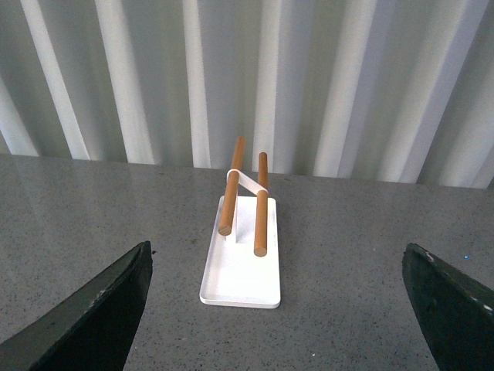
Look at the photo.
gripper to the tray at [238, 270] move?? left right up down fwd back
(in centimetres) Reply in plain English.
2.0 cm to the left, 26.2 cm down and 25.7 cm forward from the fingertips.
